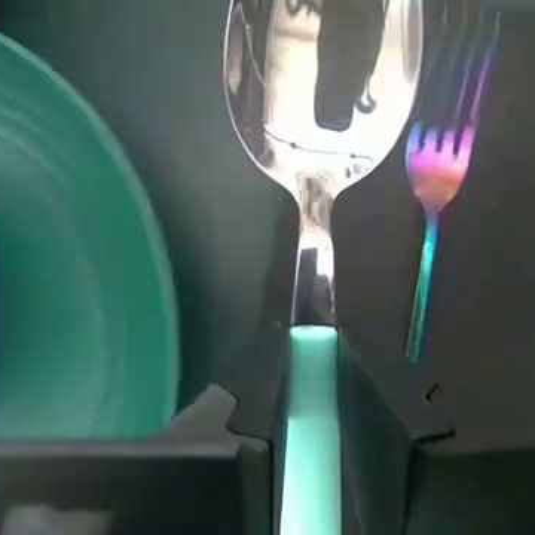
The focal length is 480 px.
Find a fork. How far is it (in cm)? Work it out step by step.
Pixel: (439, 147)
Edge pixels: (407, 176), (459, 188)
Apparent size = √((459 - 407)² + (188 - 176)²) = 53 px
Actual size ≈ 1.9 cm
Distance from the camera = focal length · actual size / apparent size = 480 · 1.9 / 53 = 17.2 cm
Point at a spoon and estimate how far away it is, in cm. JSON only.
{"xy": [320, 146], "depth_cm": 11.6}
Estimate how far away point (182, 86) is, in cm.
19.8
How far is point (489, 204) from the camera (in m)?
0.172
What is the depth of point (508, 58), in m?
0.175
